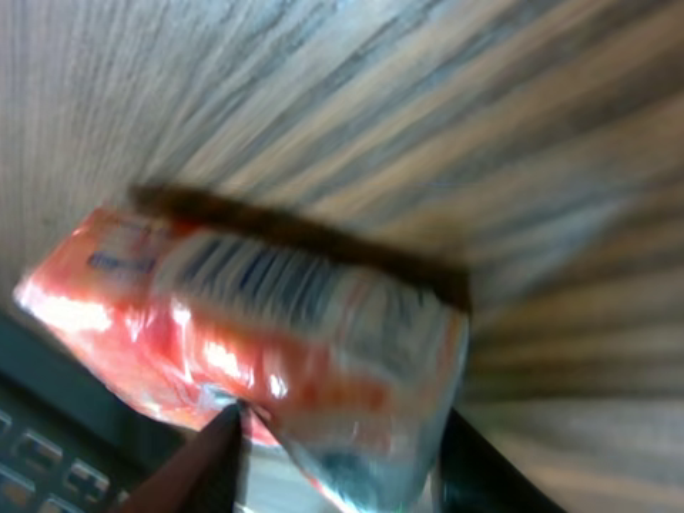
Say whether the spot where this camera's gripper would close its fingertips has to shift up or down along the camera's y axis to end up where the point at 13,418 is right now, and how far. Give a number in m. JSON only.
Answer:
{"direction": "down", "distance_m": 0.061}

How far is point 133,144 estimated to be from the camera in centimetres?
8.6

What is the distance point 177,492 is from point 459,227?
0.171 ft

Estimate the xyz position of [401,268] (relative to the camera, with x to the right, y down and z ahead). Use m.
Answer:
(0.009, 0.002, 0.072)

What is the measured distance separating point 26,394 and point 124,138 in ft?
0.876

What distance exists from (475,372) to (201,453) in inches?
2.00

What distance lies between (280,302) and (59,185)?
0.083 meters

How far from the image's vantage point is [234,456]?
8.3cm

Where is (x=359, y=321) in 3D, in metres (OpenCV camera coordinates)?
(0.002, 0.009, 0.064)

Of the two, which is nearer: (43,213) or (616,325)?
(616,325)

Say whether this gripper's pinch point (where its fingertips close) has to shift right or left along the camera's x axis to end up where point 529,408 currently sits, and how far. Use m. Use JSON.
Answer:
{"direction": "right", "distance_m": 0.036}

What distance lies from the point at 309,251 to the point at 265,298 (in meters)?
0.013

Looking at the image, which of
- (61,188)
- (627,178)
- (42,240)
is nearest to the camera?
(627,178)

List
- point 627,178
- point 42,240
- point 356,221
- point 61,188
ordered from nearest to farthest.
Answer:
point 627,178 → point 356,221 → point 61,188 → point 42,240

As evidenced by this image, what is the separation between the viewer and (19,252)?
17.8cm

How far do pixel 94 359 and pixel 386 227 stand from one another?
0.203 ft

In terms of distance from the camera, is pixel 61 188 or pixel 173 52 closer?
pixel 173 52

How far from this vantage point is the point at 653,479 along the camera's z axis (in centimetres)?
8.6

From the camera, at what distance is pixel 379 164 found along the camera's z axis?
0.062m

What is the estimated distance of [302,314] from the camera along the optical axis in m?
0.065

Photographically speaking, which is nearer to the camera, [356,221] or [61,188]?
[356,221]

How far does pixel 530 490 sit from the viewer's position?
60 millimetres

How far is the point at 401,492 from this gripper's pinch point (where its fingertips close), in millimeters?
29

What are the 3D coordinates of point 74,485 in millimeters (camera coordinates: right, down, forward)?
(-162, 138, 277)

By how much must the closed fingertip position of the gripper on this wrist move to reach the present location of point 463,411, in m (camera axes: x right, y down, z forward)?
(0.027, 0.000, 0.007)

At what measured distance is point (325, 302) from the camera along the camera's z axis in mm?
65

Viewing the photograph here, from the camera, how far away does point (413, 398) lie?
64 millimetres
